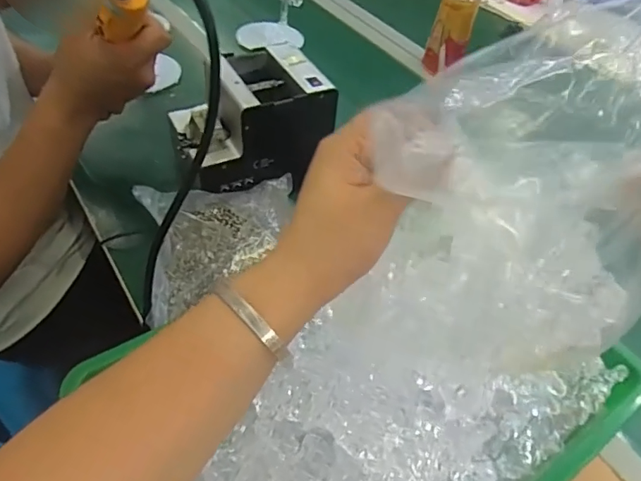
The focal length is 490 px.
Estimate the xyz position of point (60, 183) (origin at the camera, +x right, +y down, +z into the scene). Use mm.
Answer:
(-270, -60, 513)

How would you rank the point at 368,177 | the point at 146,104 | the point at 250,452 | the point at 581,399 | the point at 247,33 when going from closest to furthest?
the point at 368,177 < the point at 250,452 < the point at 581,399 < the point at 146,104 < the point at 247,33

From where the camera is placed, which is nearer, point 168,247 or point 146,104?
point 168,247

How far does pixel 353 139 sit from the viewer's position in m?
0.247

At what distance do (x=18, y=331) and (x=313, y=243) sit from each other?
2.002ft

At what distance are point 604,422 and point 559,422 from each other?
0.039 meters

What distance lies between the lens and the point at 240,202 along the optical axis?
1.865 feet

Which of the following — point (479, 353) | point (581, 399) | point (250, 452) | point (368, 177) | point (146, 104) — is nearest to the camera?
point (368, 177)

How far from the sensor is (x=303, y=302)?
257 millimetres

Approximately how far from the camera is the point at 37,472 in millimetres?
219

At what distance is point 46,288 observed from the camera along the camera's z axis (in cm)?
68.1

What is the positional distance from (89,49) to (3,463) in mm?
394

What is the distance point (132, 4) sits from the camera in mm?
385

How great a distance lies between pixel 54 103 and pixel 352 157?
0.348 meters

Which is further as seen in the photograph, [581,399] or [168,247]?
[168,247]

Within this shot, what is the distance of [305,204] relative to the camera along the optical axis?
9.96 inches

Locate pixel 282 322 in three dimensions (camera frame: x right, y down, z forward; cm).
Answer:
(-2.0, 4.2, 25.3)

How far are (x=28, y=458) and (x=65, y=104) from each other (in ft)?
1.160

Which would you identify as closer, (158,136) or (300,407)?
(300,407)

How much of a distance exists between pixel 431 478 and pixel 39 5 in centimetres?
53.4

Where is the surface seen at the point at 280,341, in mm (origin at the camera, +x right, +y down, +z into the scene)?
(-21, 53, 257)

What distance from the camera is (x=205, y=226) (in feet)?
1.783

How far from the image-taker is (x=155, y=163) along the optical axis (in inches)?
28.68
